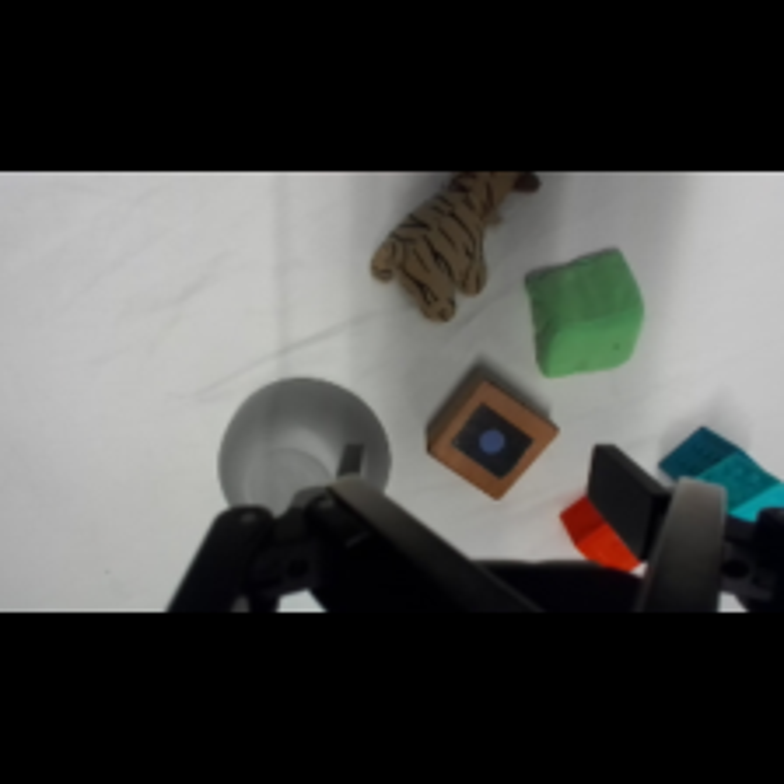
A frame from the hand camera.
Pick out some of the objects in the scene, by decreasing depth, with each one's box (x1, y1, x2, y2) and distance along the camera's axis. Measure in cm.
- red block: [560, 497, 640, 574]; 41.6 cm
- gray cup: [220, 378, 392, 514]; 39.7 cm
- teal block: [662, 427, 742, 480]; 39.7 cm
- brown wooden block: [427, 378, 560, 500]; 39.1 cm
- teal block: [696, 452, 777, 514]; 35.4 cm
- green block: [525, 252, 644, 378]; 34.8 cm
- tiger plush toy: [371, 172, 539, 322]; 31.9 cm

